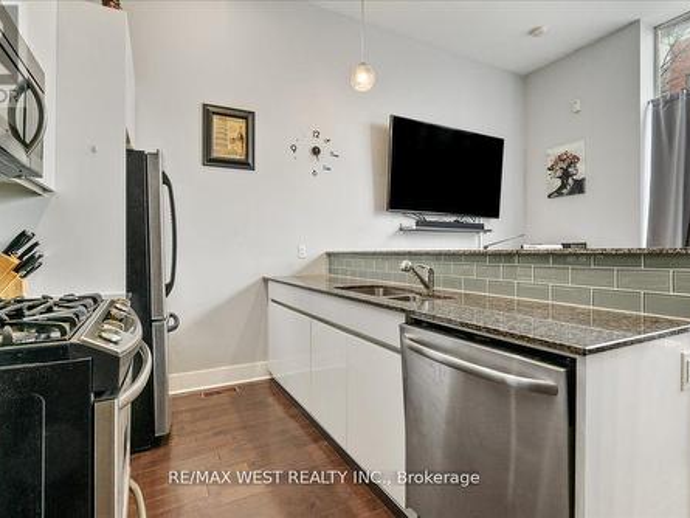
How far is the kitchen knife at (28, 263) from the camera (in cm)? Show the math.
Opposite edges: (15, 272), (40, 252)
Actual size across the line of sight ≈ 13.7 cm
Size in the image = √((40 − 15)² + (272 − 252)²) = 32 px
Focal length ≈ 360 px
Depth = focal length × actual size ÷ size in the image = 360 × 13.7 ÷ 32 = 154.1 cm
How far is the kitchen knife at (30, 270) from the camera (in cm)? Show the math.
Opposite edges: (22, 278), (42, 261)
Actual size across the line of sight ≈ 11.6 cm
Size in the image = √((42 − 22)² + (278 − 261)²) = 26 px
Depth = focal length × actual size ÷ size in the image = 360 × 11.6 ÷ 26 = 160.6 cm
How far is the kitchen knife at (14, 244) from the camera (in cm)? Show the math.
Opposite edges: (27, 231), (4, 254)
Actual size across the line of sight ≈ 14.3 cm
Size in the image = √((27 − 4)² + (254 − 231)²) = 33 px
Depth = focal length × actual size ÷ size in the image = 360 × 14.3 ÷ 33 = 156.0 cm
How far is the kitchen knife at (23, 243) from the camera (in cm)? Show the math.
Opposite edges: (30, 231), (9, 254)
Actual size across the line of sight ≈ 13.8 cm
Size in the image = √((30 − 9)² + (254 − 231)²) = 31 px
Depth = focal length × actual size ÷ size in the image = 360 × 13.8 ÷ 31 = 160.3 cm
